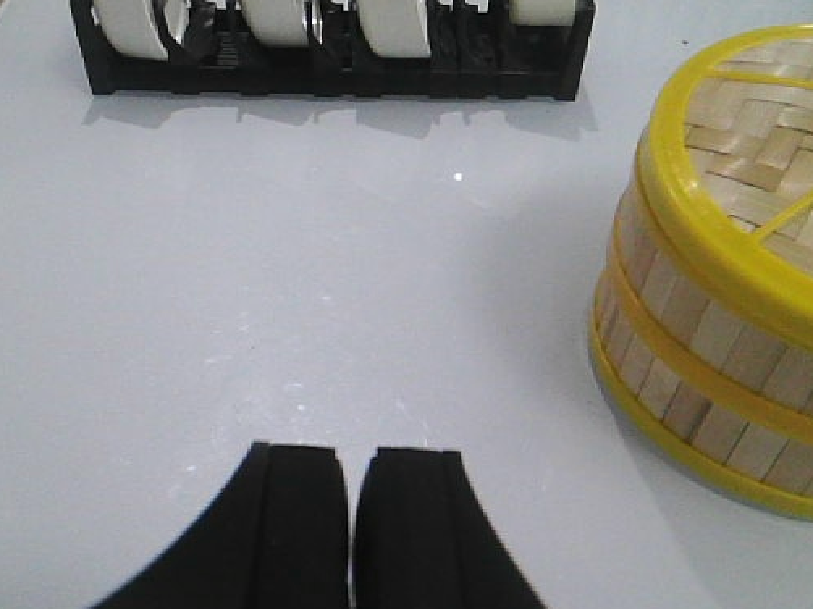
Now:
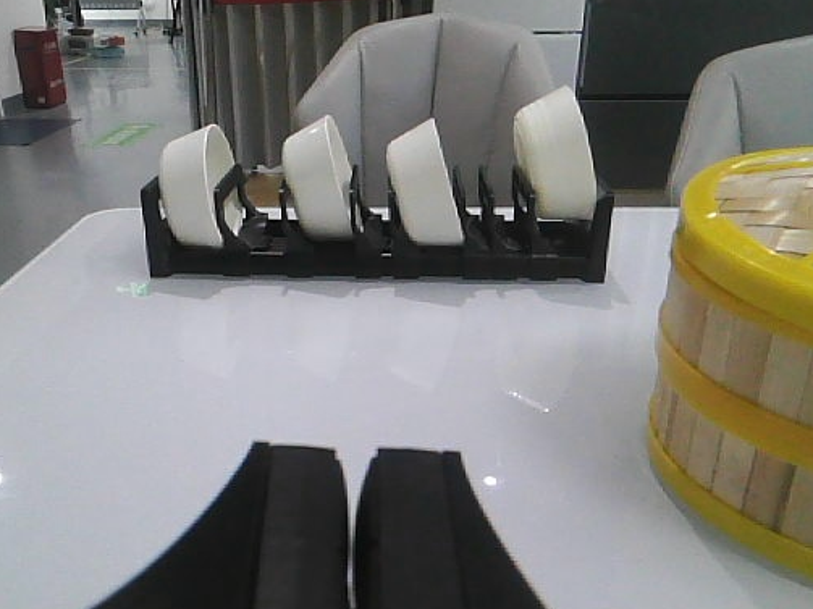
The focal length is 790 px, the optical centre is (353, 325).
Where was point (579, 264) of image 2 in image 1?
[551, 80]
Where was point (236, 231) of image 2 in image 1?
[181, 37]
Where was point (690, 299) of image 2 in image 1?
[642, 233]
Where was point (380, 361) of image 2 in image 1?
[339, 218]
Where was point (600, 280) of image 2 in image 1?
[572, 98]
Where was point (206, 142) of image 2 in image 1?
out of view
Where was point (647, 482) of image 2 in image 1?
[584, 372]
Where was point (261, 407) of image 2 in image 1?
[221, 284]
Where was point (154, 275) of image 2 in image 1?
[96, 92]
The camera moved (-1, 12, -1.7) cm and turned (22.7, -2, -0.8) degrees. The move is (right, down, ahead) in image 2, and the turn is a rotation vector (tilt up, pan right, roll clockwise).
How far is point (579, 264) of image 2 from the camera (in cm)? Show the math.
Same point in image 1: (551, 80)
Lens distortion: small
With the camera's turn undone = (551, 80) rotated by (-22.7, 2, 0.8) degrees = (573, 403)
Disparity in y = 403 - 264 = 139 px
Pixels from centre = 403 - 325 = 78 px
Depth = (focal length * move down - pixels from centre * move ahead) / disparity = (790 * 12 - 78 * (-1.7)) / 139 = (9480 - (-132.6)) / 139 = 9612.6 / 139 = 69.2 cm
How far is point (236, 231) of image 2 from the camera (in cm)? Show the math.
Same point in image 1: (181, 37)
Lens distortion: small
With the camera's turn undone = (181, 37) rotated by (-22.7, 2, 0.8) degrees = (221, 361)
Disparity in y = 361 - 231 = 130 px
Pixels from centre = 361 - 325 = 36 px
Depth = (focal length * move down - pixels from centre * move ahead) / disparity = (790 * 12 - 36 * (-1.7)) / 130 = (9480 - (-61.2)) / 130 = 9541.2 / 130 = 73.4 cm
